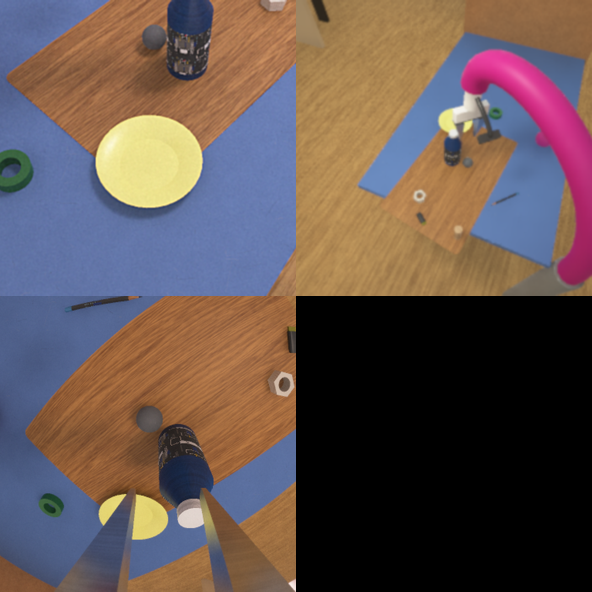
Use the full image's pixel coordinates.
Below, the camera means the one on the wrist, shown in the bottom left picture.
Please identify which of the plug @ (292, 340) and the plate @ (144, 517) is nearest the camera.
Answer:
The plug
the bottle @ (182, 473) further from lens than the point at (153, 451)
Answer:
No
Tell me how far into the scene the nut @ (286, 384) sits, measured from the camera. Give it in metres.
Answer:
0.261 m
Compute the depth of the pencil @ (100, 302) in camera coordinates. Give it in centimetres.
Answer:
22.6 cm
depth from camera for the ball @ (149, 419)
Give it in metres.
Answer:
0.270 m
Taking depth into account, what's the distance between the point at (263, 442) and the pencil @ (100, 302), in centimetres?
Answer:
35.8 cm
